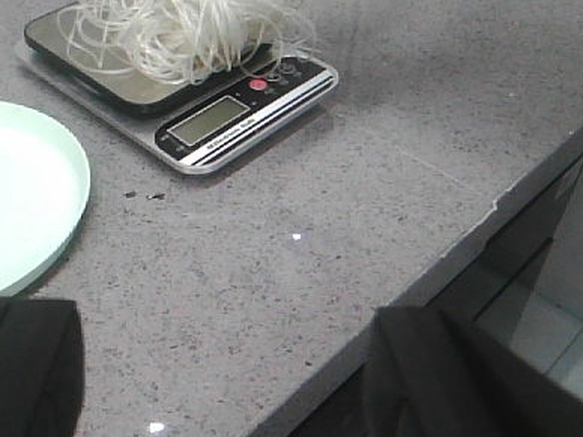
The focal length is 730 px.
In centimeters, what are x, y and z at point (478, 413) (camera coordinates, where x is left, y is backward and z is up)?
(-2.2, -9.3, -2.3)

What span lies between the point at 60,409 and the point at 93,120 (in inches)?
16.33

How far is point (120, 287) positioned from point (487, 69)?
324 mm

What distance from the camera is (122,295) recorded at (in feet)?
1.275

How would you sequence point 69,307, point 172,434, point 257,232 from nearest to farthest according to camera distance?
point 69,307, point 172,434, point 257,232

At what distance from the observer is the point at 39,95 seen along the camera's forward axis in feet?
1.674

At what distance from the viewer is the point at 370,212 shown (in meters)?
0.442

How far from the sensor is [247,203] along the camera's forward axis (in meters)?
0.444

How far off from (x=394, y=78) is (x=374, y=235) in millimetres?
163

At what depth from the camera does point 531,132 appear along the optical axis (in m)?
0.505

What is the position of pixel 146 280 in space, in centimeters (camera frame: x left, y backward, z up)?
(7.9, -39.7, -3.4)

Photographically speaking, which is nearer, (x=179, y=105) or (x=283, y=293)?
(x=283, y=293)

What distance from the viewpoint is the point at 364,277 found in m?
0.407

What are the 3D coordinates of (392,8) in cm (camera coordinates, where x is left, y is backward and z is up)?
(-8.4, -61.8, 17.6)

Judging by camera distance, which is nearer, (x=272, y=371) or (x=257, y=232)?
(x=272, y=371)

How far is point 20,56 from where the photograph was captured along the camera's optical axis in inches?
20.54

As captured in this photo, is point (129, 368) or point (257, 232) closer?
point (129, 368)

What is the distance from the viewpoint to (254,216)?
0.436m

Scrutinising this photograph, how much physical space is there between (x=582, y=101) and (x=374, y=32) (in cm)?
16.1

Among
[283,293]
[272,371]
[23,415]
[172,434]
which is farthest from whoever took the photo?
[283,293]

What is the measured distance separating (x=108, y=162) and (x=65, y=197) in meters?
0.047

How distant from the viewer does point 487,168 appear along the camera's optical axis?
476 mm

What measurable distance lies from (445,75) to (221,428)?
0.324 meters
